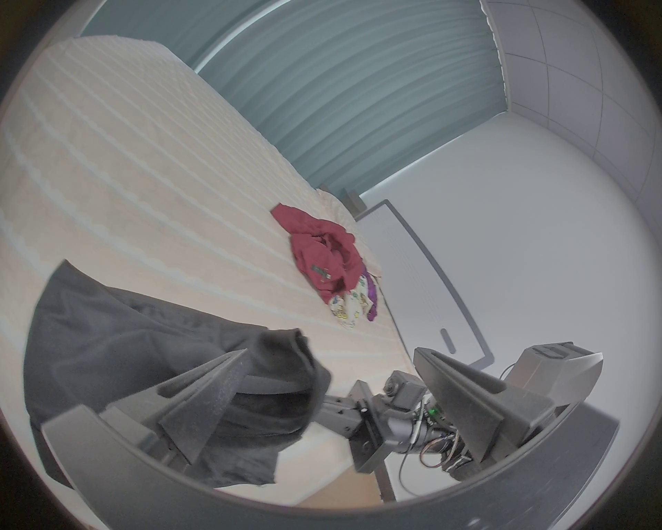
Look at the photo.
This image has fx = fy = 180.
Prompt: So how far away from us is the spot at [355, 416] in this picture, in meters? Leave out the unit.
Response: 0.137

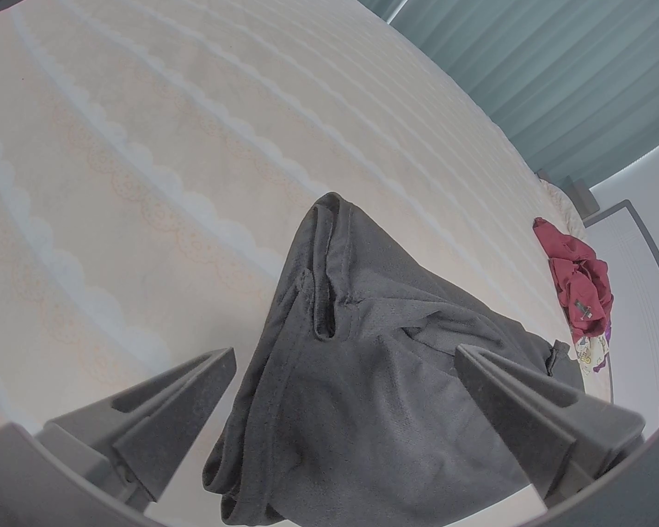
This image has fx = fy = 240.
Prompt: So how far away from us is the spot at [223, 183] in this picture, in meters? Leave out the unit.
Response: 0.149

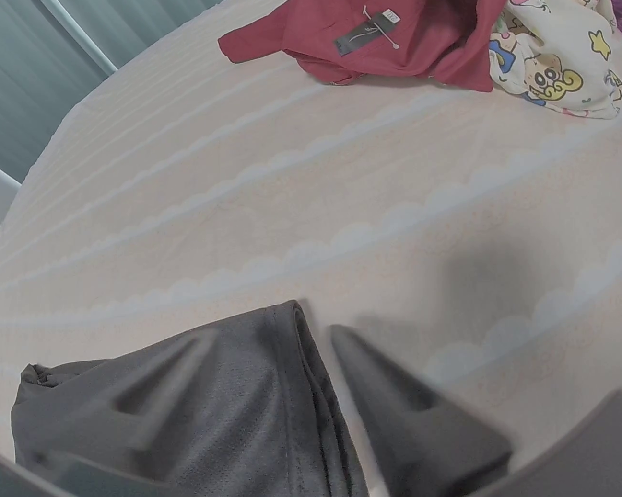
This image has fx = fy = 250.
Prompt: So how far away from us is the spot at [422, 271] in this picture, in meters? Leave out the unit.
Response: 0.125

